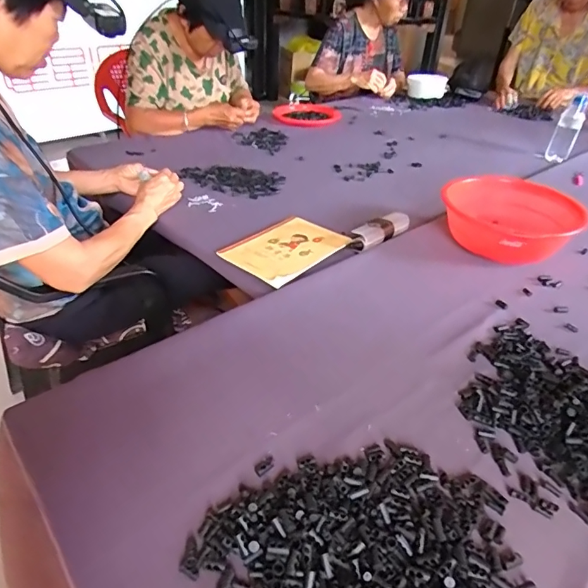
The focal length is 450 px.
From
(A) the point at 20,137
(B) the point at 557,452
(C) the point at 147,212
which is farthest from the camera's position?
(C) the point at 147,212

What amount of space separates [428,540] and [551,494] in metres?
0.147

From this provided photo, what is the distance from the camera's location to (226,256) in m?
0.806

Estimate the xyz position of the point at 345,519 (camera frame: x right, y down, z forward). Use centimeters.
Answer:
(4.6, 20.1, 40.5)

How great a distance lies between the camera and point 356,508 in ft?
1.364

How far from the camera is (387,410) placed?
1.708 feet

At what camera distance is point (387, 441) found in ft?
1.591

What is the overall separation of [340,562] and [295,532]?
0.142ft

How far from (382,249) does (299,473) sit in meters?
0.494

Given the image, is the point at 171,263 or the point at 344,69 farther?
the point at 344,69

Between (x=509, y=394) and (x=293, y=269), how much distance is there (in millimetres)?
387

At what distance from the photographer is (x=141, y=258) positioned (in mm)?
949

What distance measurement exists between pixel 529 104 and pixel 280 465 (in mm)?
2110

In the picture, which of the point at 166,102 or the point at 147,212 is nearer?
the point at 147,212

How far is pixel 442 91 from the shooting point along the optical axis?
2042mm

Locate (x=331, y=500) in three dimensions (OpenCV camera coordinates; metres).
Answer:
(0.034, 0.189, 0.416)

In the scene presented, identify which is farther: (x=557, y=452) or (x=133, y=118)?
(x=133, y=118)

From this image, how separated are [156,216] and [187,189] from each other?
0.142 meters

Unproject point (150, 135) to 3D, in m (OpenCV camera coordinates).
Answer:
(-0.453, -0.499, 1.435)

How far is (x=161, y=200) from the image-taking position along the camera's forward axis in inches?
36.90

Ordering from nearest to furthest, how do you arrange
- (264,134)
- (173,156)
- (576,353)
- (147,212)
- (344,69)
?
(576,353) < (147,212) < (173,156) < (264,134) < (344,69)

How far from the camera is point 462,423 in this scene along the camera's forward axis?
51.3cm

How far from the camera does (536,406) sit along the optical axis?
0.519 metres
